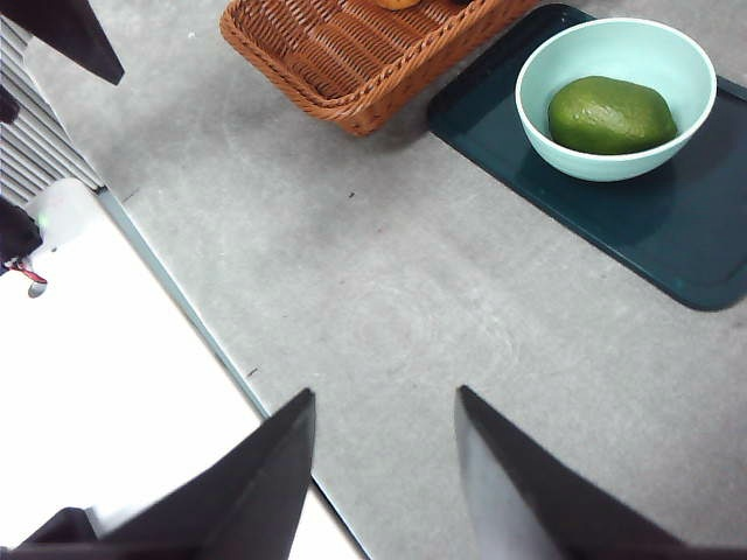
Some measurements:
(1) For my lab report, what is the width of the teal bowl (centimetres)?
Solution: 11.9 centimetres.
